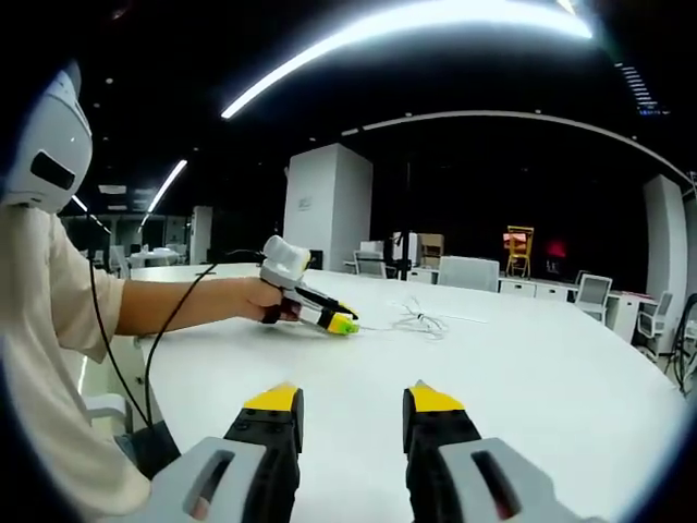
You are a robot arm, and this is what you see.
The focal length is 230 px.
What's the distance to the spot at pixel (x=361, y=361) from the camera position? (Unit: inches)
11.7in

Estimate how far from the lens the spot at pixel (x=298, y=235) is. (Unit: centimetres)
315.7cm

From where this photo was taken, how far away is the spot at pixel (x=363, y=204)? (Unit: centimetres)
345.0cm

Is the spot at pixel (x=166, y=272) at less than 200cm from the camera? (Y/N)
Y

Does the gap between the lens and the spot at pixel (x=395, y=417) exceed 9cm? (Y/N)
Y

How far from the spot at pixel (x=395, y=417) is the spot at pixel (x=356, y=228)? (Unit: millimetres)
3314mm

